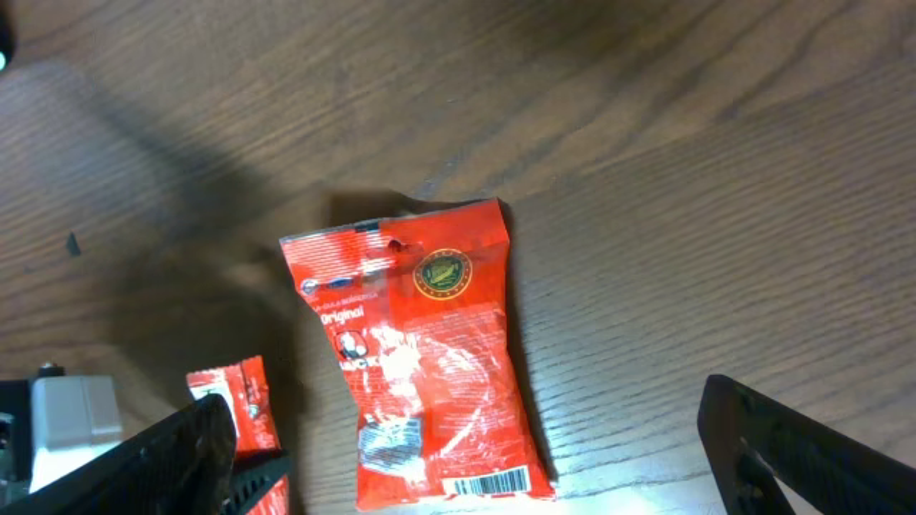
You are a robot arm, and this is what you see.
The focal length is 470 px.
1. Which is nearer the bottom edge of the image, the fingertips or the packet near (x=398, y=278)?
The fingertips.
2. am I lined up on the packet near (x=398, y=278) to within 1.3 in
No.
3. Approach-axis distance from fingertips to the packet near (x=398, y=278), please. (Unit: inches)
Roughly 5.3 in.
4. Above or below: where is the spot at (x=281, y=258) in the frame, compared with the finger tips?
Above.
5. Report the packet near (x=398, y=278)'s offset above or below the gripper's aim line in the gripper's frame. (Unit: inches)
Down: 1.4 in.
